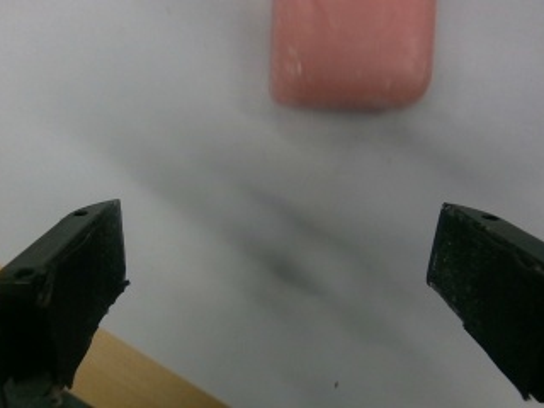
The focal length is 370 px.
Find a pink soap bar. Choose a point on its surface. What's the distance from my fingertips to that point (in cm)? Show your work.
Where the fingertips would meet: at (268, 225), depth ≈ 11.2 cm
Pink soap bar: at (351, 45), depth ≈ 12.2 cm
Ahead = object depth − fingertip depth = 12.2 − 11.2 = 1.0 cm
Right of the fingertips ≈ 2.8 cm
Down from the fingertips ≈ -5.9 cm
Straight-line distance = √(ahead² + right² + down²) = √(1.0² + 2.8² + (-5.9)²) = 6.6 cm
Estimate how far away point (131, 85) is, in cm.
15.4
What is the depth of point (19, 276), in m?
0.06
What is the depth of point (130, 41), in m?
0.15
